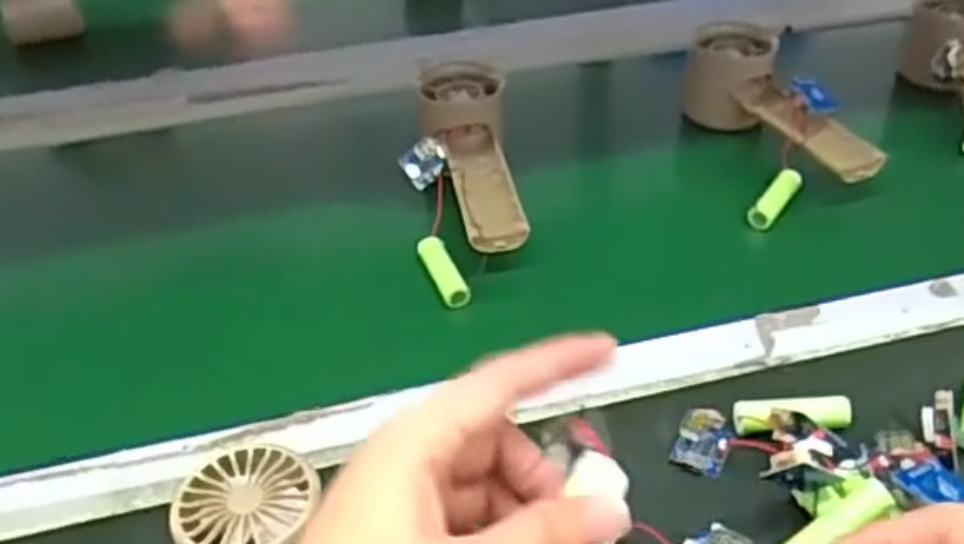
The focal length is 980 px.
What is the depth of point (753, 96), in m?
0.596
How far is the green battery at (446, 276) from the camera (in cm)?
54.3
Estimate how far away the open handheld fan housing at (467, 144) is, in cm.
58.5
